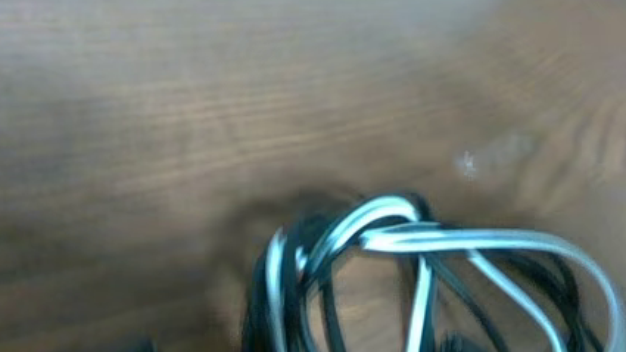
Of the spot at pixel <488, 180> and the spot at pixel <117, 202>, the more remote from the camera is the spot at pixel <488, 180>.
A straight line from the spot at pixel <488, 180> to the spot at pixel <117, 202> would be 20.7cm long.
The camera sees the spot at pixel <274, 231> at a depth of 19.7cm.
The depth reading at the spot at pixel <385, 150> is 25.4cm.
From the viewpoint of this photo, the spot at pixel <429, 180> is 25.9cm away.
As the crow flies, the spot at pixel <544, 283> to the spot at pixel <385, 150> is 10.4cm.
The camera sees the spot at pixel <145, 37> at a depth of 21.8cm.
